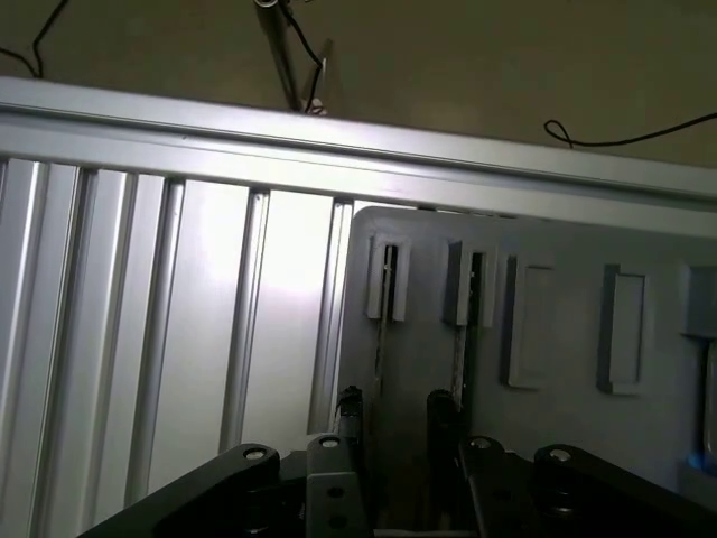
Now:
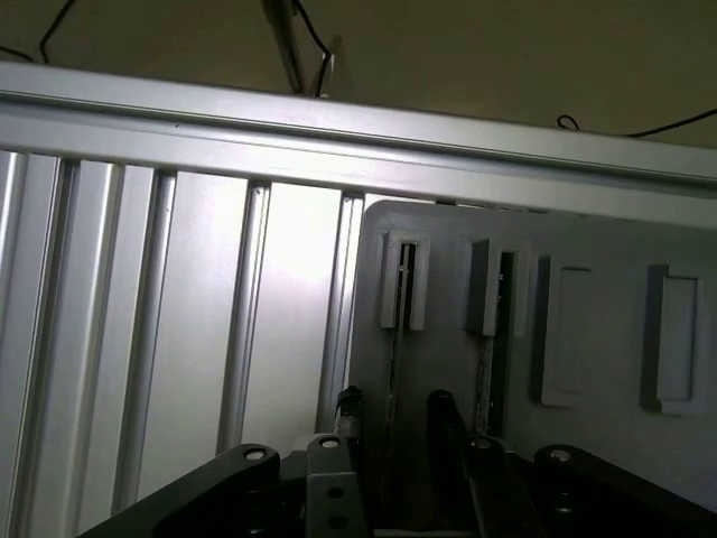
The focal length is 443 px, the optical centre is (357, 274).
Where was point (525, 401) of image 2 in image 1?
[495, 384]
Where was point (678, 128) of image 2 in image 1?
[657, 133]
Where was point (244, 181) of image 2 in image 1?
[246, 188]
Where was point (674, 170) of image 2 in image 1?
[628, 181]
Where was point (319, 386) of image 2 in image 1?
[313, 372]
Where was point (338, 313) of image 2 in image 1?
[330, 306]
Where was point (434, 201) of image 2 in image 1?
[416, 207]
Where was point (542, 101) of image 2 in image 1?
[528, 106]
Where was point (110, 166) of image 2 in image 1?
[124, 175]
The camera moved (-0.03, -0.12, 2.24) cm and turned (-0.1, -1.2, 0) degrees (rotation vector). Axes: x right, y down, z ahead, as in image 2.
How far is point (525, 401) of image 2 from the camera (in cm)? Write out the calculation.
In image 1: (495, 384)
Lens distortion: small
Corrected for the turn = (495, 384) rotated by (0.1, 1.2, 0) degrees = (505, 384)
Parallax in x = 505 - 525 = -20 px
Pixels from centre = 505 - 357 = 148 px
Depth = (focal length * move right - pixels from centre * move ahead) / parallax = (443 * (-0.03) - 148 * 2.24) / (-20) = (-13.29 - 331.52) / (-20) = -344.81 / (-20) = 17.2 cm
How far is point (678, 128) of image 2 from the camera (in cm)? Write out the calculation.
In image 1: (657, 133)
Lens distortion: small
Corrected for the turn = (657, 133) rotated by (0.1, 1.2, 0) degrees = (671, 130)
Parallax in x = 671 - 678 = -7 px, too small to triangulate
Depth ~ 109.6 cm
